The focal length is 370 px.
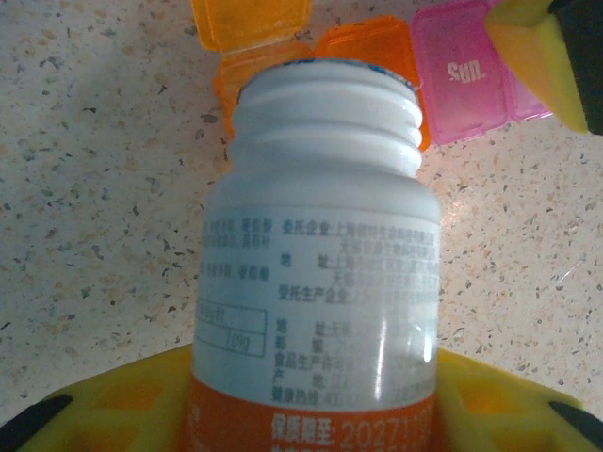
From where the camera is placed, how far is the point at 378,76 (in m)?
0.061

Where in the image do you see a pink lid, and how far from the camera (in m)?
(463, 71), 0.111 m

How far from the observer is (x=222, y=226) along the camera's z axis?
0.061 metres

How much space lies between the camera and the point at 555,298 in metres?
0.159

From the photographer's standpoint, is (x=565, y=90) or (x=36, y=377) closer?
(x=565, y=90)

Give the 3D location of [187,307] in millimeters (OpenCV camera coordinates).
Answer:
(-38, 28, 123)

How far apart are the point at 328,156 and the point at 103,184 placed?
0.084 metres

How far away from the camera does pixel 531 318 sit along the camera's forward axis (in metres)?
0.158

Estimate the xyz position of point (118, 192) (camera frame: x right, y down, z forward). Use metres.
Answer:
(-0.057, -0.010, 0.113)

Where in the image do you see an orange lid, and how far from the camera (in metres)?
(251, 22), 0.089 metres

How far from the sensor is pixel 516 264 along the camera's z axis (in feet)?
0.498

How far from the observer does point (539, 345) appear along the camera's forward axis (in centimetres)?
16.1

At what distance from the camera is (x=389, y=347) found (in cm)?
5.6

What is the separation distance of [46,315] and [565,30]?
15.4 cm

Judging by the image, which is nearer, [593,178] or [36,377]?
[36,377]

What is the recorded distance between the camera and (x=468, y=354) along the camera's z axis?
15.3 centimetres

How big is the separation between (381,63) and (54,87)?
0.095m

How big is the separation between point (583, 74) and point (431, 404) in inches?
3.01
